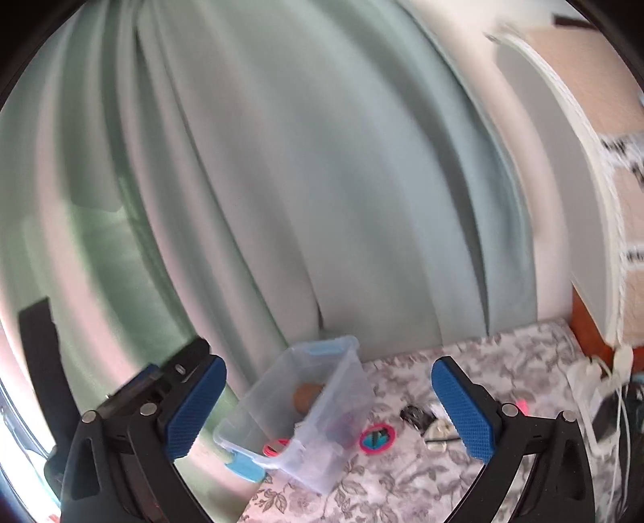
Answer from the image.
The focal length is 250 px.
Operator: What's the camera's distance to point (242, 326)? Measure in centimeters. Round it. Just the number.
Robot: 52
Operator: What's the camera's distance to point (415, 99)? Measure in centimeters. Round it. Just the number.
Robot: 32
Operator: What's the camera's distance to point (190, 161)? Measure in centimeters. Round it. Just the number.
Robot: 44
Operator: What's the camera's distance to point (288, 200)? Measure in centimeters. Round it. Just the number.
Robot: 47
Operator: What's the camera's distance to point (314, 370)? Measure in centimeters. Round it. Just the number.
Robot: 57
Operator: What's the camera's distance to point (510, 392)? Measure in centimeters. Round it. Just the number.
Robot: 32
